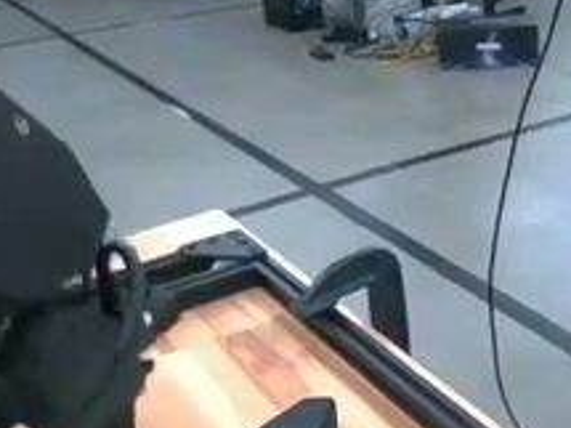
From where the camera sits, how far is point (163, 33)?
5.985 m

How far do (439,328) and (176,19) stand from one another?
4.471 metres

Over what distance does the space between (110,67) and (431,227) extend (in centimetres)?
304.8

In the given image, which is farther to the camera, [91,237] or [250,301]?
[250,301]

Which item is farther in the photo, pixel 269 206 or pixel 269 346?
pixel 269 206

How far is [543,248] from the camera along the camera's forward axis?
2605 millimetres

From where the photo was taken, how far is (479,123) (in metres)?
3.734

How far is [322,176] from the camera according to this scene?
3.399m

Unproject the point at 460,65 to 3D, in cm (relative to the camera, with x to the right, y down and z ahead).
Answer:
(94.5, -79.5, 458.5)

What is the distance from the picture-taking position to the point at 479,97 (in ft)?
13.382

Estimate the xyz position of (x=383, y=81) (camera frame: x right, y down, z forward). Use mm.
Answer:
(519, -680, 4475)

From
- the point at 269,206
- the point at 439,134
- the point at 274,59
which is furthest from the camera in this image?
the point at 274,59

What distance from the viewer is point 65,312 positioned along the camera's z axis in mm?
373

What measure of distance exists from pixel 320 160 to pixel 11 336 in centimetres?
321.1

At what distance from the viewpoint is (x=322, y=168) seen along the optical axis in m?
3.461

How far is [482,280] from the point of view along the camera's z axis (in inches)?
97.51

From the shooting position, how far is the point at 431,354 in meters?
2.172

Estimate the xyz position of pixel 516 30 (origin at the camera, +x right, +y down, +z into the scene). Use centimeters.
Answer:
(122.5, -97.1, 448.8)

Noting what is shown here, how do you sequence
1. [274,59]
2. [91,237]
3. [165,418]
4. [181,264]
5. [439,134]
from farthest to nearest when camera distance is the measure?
[274,59] → [439,134] → [181,264] → [165,418] → [91,237]

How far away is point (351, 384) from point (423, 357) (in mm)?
1594

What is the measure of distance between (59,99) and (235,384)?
14.401 ft

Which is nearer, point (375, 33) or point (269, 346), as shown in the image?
point (269, 346)

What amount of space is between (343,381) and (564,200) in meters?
2.476
